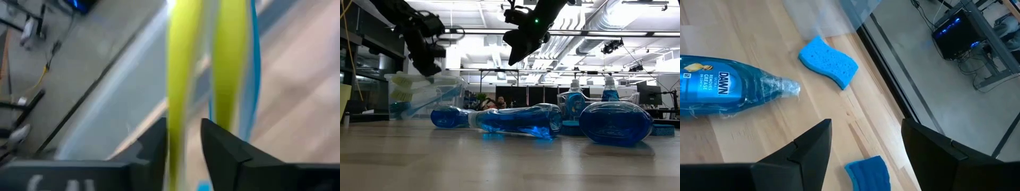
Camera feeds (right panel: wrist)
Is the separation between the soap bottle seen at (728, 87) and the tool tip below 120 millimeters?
no
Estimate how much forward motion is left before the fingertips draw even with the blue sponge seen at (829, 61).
232 millimeters in the pointing direction.
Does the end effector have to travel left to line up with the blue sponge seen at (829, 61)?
yes
